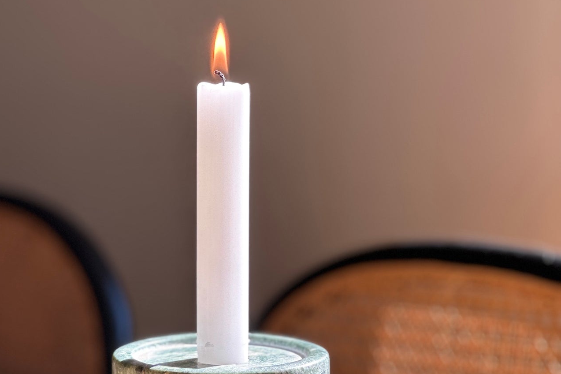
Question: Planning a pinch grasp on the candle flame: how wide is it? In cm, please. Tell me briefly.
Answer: The candle flame: about 0.7 cm.

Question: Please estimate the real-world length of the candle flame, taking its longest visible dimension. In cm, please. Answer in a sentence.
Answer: That's around 2.1 cm.

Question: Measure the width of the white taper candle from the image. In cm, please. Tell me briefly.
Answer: Something like 2.0 cm.

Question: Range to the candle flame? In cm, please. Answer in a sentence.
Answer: That's 64.0 cm.

